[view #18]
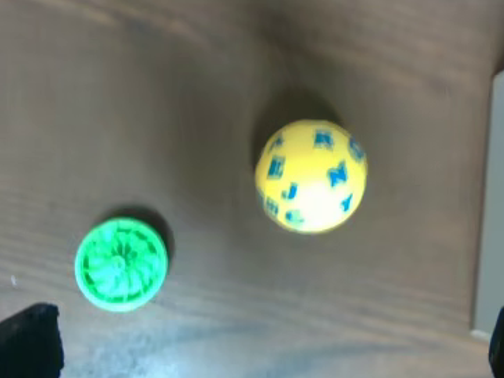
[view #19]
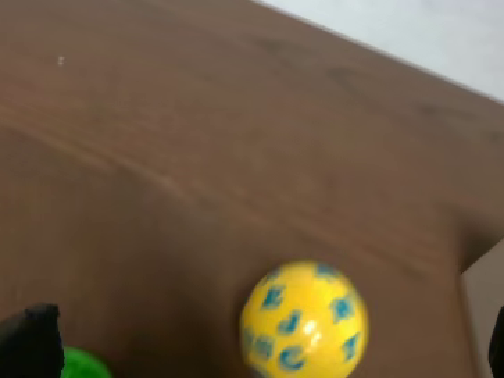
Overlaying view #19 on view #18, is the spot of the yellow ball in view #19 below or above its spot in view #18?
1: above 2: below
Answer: 2
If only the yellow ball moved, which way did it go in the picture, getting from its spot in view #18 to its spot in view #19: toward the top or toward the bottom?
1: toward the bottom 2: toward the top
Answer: 1
